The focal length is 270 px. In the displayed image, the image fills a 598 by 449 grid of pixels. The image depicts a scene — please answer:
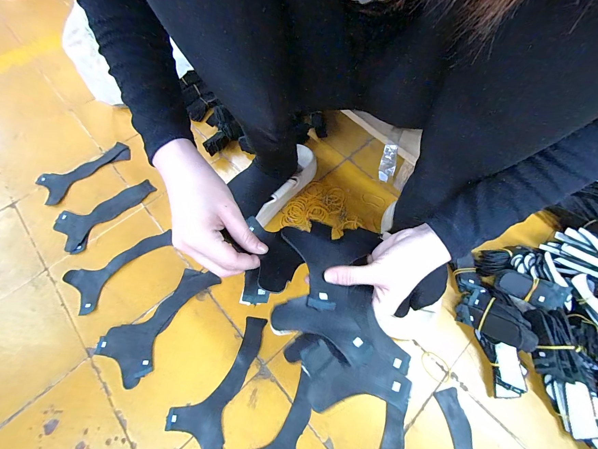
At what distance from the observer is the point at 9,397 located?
41.2 cm

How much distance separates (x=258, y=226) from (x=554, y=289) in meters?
0.457

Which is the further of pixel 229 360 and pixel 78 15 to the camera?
pixel 78 15

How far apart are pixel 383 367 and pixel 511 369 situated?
0.865 ft

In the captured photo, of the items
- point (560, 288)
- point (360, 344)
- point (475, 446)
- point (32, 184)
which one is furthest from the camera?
point (32, 184)

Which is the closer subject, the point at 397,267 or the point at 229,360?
the point at 397,267

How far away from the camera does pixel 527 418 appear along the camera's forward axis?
38.3 cm

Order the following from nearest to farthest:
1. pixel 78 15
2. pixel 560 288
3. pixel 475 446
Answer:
pixel 475 446
pixel 560 288
pixel 78 15

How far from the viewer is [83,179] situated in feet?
1.934

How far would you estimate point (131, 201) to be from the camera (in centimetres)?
57.0

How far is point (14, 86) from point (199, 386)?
913 millimetres

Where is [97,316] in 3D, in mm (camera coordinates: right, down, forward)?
(-338, 155, 463)

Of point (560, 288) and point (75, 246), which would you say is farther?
point (75, 246)

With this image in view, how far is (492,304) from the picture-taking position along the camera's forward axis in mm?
414

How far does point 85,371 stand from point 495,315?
0.630 metres

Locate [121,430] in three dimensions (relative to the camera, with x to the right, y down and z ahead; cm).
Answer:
(-25.2, 29.1, 39.2)

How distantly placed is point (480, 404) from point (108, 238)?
0.689m

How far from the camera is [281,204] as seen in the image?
0.552 m

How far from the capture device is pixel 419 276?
0.280 metres

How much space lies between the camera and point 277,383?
0.416 m

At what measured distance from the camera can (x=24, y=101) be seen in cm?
71.0

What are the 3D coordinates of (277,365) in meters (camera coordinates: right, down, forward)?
(-0.033, 0.219, 0.427)

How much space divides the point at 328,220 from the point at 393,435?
13.71 inches
